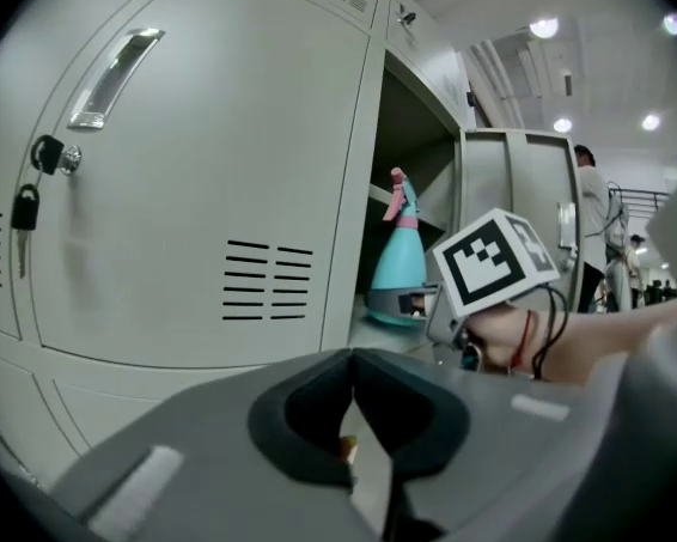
Quick one: depth of the closed locker door located at (199,192)? (in centimeters) Round it. Use a full sentence.
From the viewpoint of this photo, the closed locker door located at (199,192) is 10 cm away.
How far are the closed locker door located at (199,192) and pixel (311,276) from each other? (in centimeters) Round it. Use a full sentence.
A string stretched from the closed locker door located at (199,192) to pixel (311,276) would measure 10 cm.
Quick one: depth of pixel (317,227)? (in centimeters) Round it. Use a full sentence.
The camera sees pixel (317,227) at a depth of 15 cm.
Depth-wise, pixel (419,142) or pixel (357,160): which comes first? Use a full sentence.
Pixel (419,142) and pixel (357,160) differ in depth, and the closer of them is pixel (357,160).
Of pixel (443,144) and pixel (249,220), which is a longer way from the camera? Use a full sentence.
Of pixel (443,144) and pixel (249,220), the more distant from the viewpoint is pixel (443,144).
If I'm looking through this camera, how far away is pixel (311,276)? (in centimeters) Round it. Use a full sentence.
Relative to the camera, pixel (311,276) sits at a depth of 15 cm.
Say the depth of pixel (360,139). (in centimeters) Round it. Use a full sentence.
In this image, the depth of pixel (360,139) is roughly 15 cm.
How far would I have to move to get from pixel (443,144) to pixel (317,227) in a straight line? (in centimeters) Round it. Use a full sentence.
A string stretched from pixel (443,144) to pixel (317,227) would measure 45 cm.
